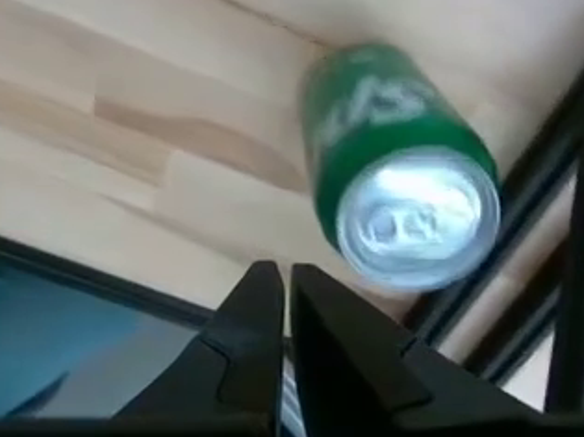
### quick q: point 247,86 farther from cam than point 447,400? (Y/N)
Y

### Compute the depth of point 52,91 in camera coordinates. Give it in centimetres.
Approx. 30.1 cm

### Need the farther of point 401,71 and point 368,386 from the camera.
Point 401,71

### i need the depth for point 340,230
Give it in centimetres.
Approx. 20.7 cm

